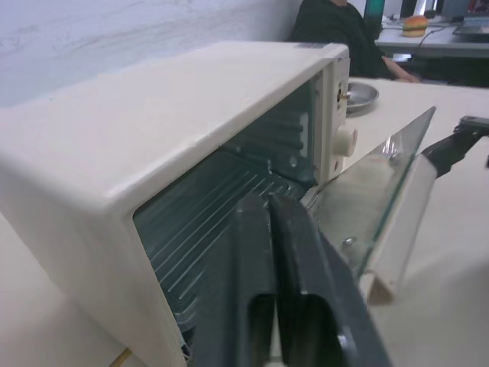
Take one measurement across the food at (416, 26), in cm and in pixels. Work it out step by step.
Physical size ~ 8.6 cm
Edges: (403, 26), (426, 26)
Size in pixels = 426 - 403 = 23 px
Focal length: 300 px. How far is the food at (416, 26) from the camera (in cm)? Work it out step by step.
Depth = focal length * physical size / size in pixels = 300 * 8.6 / 23 = 112.2 cm
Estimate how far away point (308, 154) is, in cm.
35.6
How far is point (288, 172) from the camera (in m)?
0.381
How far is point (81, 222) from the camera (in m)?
0.135
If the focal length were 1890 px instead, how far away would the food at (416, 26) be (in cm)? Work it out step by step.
Depth = focal length * physical size / size in pixels = 1890 * 8.6 / 23 = 706.7 cm
